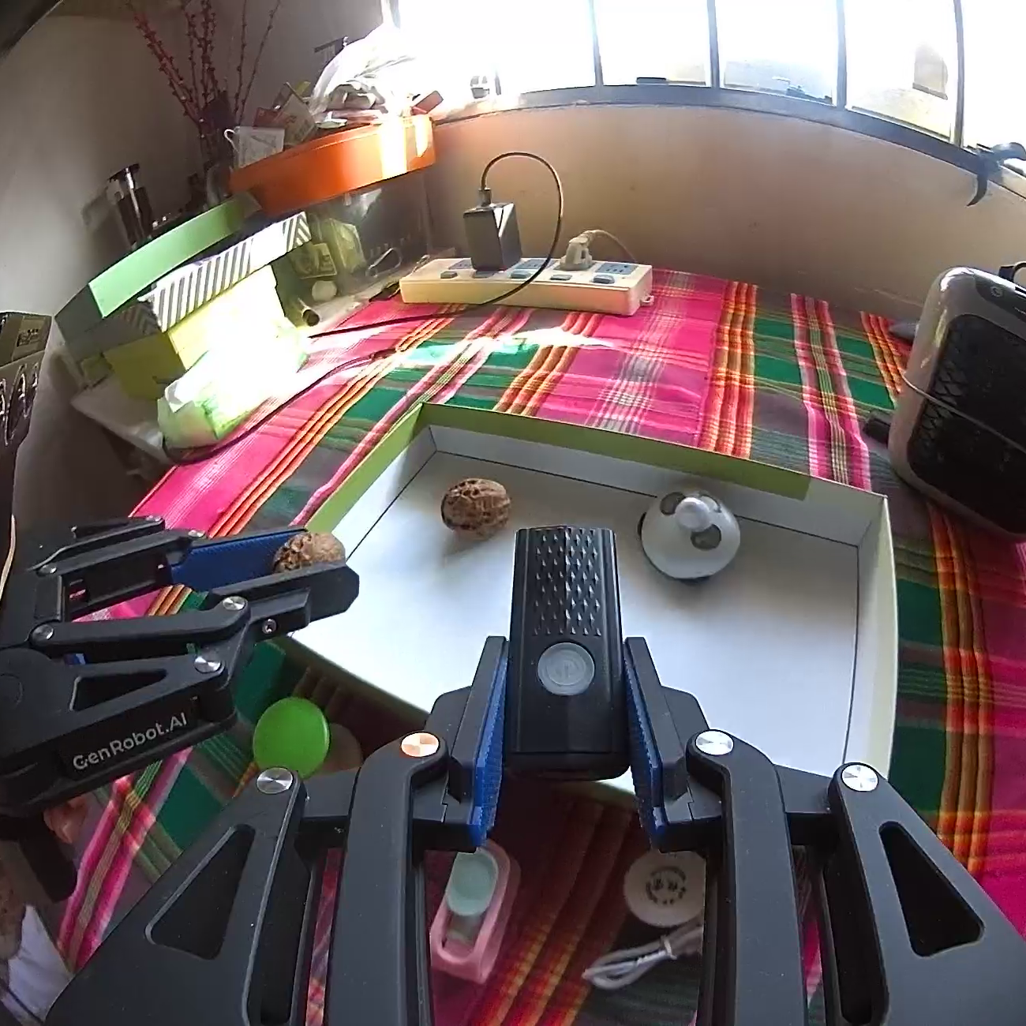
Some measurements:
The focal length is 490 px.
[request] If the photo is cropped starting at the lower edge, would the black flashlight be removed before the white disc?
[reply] No.
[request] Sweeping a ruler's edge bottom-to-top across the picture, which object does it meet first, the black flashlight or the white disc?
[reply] The white disc.
